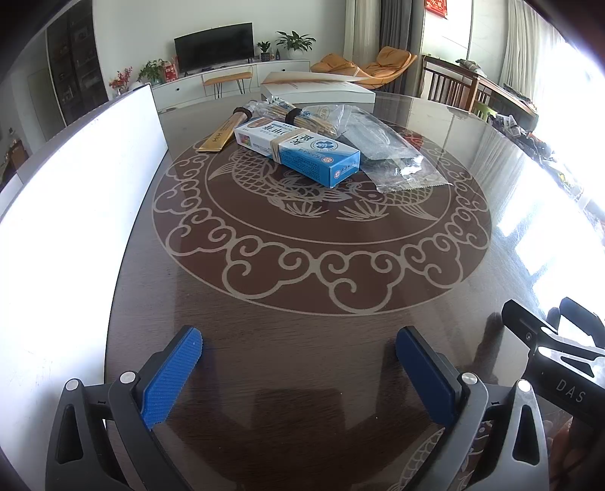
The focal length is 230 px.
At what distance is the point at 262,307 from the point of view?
0.420 ft

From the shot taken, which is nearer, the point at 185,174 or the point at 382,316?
the point at 382,316

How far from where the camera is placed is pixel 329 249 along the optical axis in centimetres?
15.1

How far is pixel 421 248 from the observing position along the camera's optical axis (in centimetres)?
15.2

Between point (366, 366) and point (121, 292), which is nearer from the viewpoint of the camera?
point (366, 366)

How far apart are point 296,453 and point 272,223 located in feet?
0.48

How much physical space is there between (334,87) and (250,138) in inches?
10.98

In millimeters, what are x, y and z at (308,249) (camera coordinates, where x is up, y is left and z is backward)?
(8, -8, -151)

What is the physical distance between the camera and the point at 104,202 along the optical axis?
12.7 centimetres

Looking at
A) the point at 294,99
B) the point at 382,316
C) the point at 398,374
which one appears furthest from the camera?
the point at 294,99

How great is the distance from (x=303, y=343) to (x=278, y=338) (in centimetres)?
1.3

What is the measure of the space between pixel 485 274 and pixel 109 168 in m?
0.31

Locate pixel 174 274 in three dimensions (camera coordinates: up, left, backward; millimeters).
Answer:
(-8, 81, -141)

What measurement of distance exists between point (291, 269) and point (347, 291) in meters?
0.04

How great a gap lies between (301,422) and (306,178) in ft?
0.61

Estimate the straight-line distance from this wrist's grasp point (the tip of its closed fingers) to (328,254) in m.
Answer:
0.05

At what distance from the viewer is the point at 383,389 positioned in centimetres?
9.9

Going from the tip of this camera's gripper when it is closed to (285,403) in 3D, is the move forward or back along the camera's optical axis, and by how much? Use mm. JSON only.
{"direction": "back", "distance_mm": 33}

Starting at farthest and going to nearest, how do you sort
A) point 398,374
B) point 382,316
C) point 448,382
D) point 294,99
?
point 294,99, point 382,316, point 398,374, point 448,382

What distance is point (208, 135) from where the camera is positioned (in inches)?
10.79

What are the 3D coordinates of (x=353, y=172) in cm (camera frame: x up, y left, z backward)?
(8.0, -5.1, -19.1)

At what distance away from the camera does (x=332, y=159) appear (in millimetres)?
171

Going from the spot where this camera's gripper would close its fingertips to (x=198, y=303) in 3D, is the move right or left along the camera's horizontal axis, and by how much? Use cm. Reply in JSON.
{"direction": "left", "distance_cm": 5.8}

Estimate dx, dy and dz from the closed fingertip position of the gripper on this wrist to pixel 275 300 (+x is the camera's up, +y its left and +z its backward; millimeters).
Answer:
(13, 11, 0)

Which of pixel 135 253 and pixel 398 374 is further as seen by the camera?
pixel 135 253

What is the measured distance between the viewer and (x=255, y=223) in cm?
16.6

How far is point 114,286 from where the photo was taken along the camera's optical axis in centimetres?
13.1
